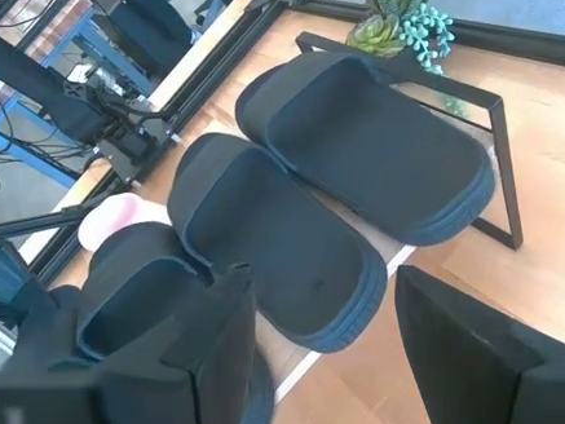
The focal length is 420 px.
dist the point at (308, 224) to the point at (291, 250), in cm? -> Estimated: 2.0 cm.
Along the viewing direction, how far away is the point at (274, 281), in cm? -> 26.7 cm or so.
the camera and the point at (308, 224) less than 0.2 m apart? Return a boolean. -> false
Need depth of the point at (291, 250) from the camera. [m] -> Roughly 0.270 m from the viewpoint.
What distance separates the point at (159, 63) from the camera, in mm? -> Maybe 2591 mm.
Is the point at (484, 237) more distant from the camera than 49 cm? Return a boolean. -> false
